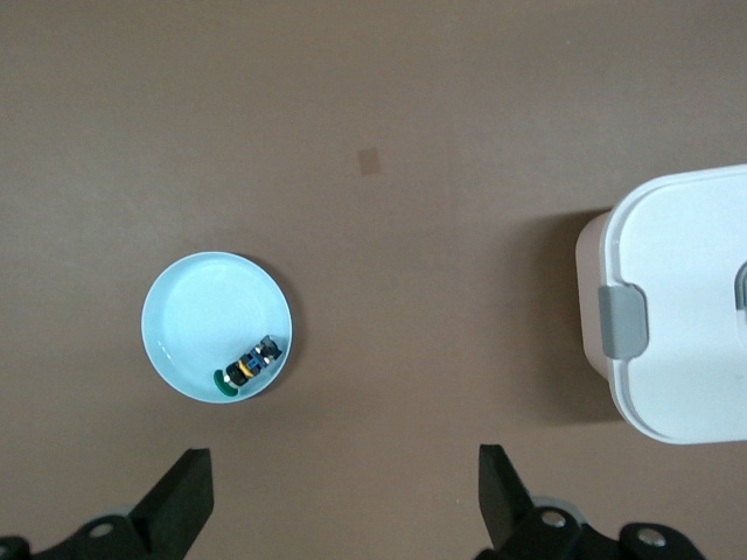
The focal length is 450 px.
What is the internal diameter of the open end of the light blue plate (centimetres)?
17 centimeters
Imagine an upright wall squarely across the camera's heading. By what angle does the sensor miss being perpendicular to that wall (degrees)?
5°
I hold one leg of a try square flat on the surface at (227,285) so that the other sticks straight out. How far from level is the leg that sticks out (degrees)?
89°
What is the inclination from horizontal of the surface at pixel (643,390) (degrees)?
3°
